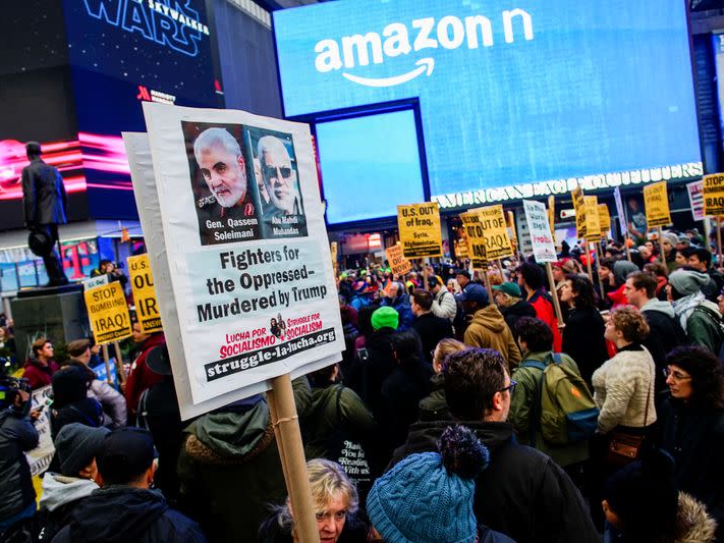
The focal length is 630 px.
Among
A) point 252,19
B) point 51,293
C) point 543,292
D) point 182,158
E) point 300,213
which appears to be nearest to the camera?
point 182,158

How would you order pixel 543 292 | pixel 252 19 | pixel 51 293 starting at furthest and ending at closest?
pixel 252 19 > pixel 51 293 > pixel 543 292

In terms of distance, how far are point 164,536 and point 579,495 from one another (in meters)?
1.66

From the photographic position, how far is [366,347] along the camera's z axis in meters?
6.16

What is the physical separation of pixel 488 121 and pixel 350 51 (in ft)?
25.4

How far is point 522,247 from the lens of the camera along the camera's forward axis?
30559 mm

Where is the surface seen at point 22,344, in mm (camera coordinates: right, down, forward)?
(-5755, 1245, 10818)

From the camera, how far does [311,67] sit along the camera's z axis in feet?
105

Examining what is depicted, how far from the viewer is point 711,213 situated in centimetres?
1222

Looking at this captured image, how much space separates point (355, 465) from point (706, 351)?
94.2 inches

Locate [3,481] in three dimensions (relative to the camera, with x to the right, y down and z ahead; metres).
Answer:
(-2.74, 1.61, 4.88)

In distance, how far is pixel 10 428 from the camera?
16.1ft

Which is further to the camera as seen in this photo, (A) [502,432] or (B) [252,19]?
(B) [252,19]

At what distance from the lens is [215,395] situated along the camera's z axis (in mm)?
1920

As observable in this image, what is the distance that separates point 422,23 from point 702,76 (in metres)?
19.1

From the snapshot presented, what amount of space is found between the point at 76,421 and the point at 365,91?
28.5 meters

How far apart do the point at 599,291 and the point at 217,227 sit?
1112 cm

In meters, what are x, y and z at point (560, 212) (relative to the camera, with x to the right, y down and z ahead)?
(9.80, -2.91, 30.99)

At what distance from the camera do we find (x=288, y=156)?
7.67 ft

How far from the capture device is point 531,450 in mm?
2499

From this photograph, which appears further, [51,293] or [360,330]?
[51,293]

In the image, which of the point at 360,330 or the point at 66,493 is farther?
the point at 360,330

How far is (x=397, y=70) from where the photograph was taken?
31.1 meters
